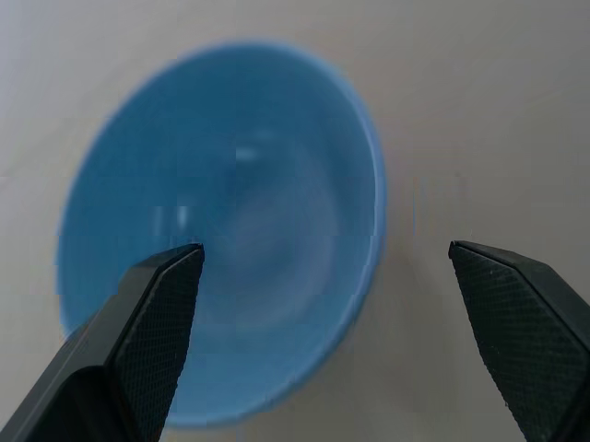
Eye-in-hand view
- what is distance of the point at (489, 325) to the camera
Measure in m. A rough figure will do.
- Estimated at 0.08 meters.
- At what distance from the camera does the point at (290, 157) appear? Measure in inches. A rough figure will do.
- Its depth is about 7 inches.
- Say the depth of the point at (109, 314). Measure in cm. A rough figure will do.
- I'd say 6 centimeters.
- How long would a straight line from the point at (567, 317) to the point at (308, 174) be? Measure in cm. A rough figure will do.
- Just about 12 centimeters.
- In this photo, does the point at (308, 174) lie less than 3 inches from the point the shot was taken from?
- nope
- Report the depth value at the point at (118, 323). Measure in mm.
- The point at (118, 323) sits about 62 millimeters away.
